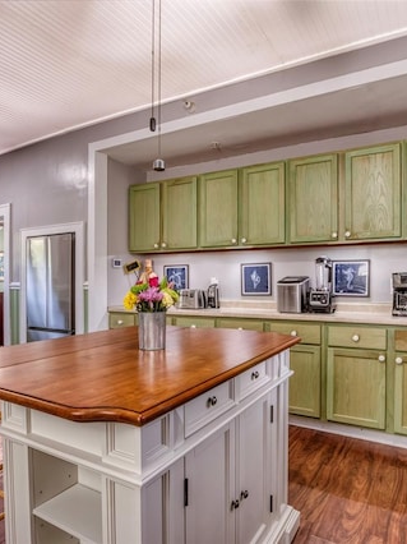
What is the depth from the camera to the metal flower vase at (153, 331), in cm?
164.0
